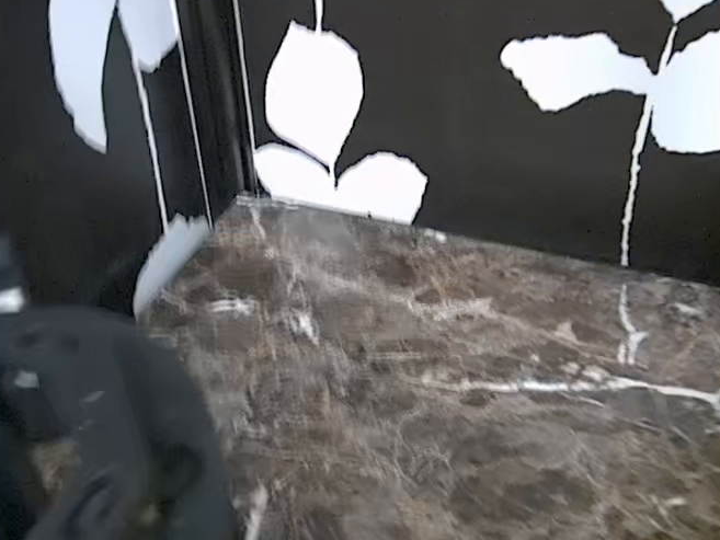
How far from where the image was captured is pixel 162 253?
1.692ft

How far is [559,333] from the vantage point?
1.406 ft

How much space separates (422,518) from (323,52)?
0.991 feet

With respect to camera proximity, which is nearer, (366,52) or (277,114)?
(366,52)

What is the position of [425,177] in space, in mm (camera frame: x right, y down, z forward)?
(47, -59, 526)

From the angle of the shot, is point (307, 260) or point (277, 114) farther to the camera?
point (277, 114)

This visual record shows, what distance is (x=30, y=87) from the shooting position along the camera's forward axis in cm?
39.6

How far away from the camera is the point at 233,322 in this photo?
1.450ft

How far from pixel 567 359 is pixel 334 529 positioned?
16.5 cm

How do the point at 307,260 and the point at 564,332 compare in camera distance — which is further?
the point at 307,260

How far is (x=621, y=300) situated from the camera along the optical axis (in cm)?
45.0

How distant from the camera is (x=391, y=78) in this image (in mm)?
497

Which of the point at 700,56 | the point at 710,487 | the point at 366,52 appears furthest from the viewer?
the point at 366,52

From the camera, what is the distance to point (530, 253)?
19.26 inches

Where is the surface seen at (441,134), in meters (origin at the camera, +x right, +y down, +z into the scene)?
(0.055, -0.085, 0.506)

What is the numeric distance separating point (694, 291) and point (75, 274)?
1.241 ft

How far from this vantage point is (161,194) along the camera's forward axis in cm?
51.0

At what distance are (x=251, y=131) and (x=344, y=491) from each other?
294 millimetres

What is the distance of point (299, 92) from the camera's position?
526 mm

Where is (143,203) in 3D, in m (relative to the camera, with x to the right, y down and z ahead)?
(-0.142, -0.040, 0.492)

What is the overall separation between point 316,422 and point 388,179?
0.697 ft

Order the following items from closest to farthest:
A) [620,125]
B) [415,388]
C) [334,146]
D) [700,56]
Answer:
[415,388] < [700,56] < [620,125] < [334,146]

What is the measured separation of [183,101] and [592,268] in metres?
0.293
